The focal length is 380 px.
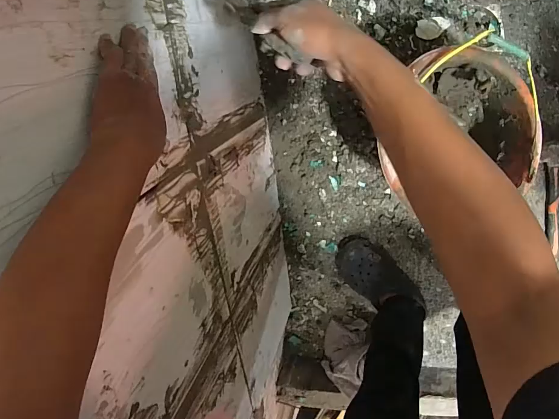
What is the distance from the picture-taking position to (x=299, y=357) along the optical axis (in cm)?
102.2

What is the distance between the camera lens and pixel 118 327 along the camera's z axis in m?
0.309

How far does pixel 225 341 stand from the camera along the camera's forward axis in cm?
54.5

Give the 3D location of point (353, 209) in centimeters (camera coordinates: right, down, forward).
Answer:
(16.5, -0.2, 82.7)

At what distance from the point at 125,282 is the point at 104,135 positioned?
0.485 feet

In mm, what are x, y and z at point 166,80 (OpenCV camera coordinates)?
(-126, -154, 404)

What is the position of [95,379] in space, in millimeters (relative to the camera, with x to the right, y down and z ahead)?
(-158, 144, 270)

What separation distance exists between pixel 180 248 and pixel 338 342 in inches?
24.85

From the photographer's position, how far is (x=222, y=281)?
21.46 inches

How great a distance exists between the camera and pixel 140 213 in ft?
1.170

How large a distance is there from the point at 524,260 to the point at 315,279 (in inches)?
28.93

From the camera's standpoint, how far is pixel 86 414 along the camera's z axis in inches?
9.94

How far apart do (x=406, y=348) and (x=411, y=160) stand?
1.709 feet

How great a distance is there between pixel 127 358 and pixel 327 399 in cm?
74.6

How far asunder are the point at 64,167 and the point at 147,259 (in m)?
0.144

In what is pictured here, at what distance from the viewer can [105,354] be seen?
0.939 ft

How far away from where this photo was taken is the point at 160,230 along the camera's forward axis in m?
0.388

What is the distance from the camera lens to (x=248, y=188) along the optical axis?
0.665 m
